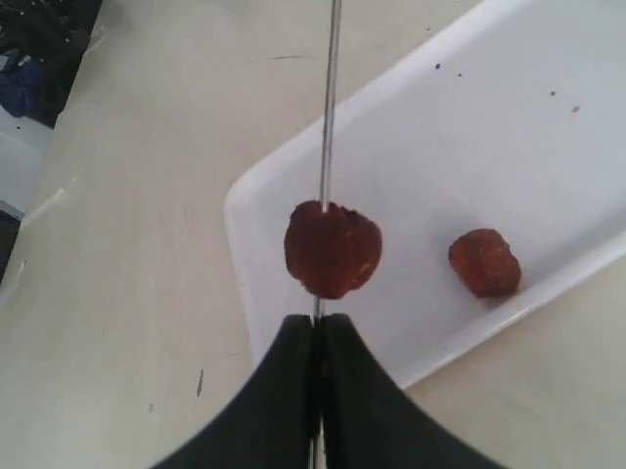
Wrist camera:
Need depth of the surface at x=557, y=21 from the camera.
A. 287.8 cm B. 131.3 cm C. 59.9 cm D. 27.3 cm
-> D. 27.3 cm
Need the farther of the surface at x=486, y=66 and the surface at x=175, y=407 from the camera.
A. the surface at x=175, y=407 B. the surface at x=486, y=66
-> B. the surface at x=486, y=66
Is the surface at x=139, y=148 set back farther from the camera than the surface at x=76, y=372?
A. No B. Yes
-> B. Yes
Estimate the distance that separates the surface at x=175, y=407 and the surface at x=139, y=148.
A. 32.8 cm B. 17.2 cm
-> A. 32.8 cm
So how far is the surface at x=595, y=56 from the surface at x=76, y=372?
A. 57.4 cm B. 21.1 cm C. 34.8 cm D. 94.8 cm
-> C. 34.8 cm
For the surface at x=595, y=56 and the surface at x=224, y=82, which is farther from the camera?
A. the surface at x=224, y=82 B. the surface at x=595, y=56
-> A. the surface at x=224, y=82
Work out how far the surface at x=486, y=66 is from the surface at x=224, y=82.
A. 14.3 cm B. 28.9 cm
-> B. 28.9 cm
